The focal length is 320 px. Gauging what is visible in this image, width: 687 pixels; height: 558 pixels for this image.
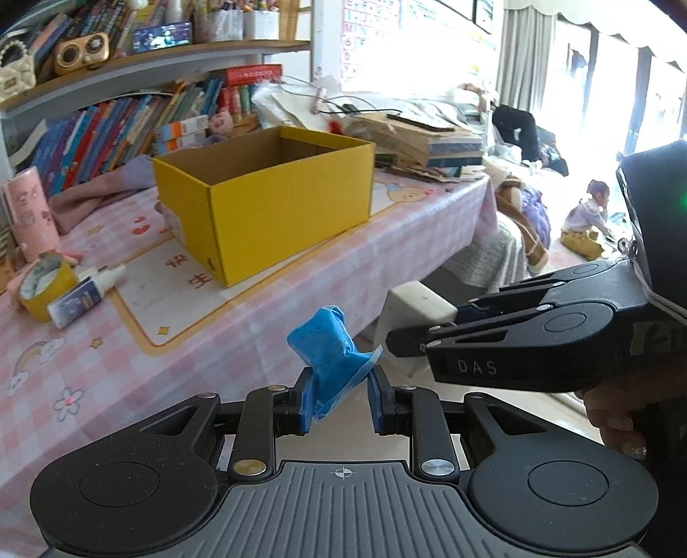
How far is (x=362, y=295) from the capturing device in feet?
1.497

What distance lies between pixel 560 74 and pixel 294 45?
3468 millimetres

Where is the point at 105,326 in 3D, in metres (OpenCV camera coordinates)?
(-0.256, 0.032, 0.272)

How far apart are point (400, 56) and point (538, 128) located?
1620 millimetres

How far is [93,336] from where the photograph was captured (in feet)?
0.849

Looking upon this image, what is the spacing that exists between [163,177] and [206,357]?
0.798 ft

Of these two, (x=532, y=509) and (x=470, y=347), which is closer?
(x=532, y=509)

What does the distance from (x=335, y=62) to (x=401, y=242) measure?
4.102 feet

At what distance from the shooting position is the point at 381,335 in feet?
0.665

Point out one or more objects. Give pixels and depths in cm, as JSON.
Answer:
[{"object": "blue packet", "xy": [329, 344], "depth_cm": 14.1}]

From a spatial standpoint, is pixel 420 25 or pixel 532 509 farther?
pixel 420 25

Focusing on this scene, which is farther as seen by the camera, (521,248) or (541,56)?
(541,56)

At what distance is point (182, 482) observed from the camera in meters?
0.051

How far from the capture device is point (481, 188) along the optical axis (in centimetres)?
68.2

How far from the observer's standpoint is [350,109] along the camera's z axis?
742mm

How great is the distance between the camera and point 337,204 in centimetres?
39.2

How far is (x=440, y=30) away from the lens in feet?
5.186

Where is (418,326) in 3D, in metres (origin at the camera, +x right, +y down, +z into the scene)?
(0.042, 0.018, 0.180)
